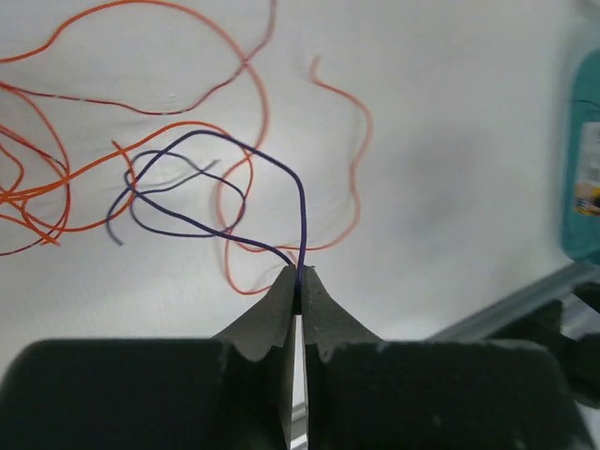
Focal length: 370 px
viewer distance to the point at (527,203)	49.9 centimeters.
viewer distance to the point at (558,349)	49.2 centimeters.
viewer distance to the point at (16,278)	25.0 centimeters.
the point at (134,38) / the point at (539,222) distance	55.9 centimeters.
dist the point at (269,334) to the point at (527,203)	54.3 centimeters.
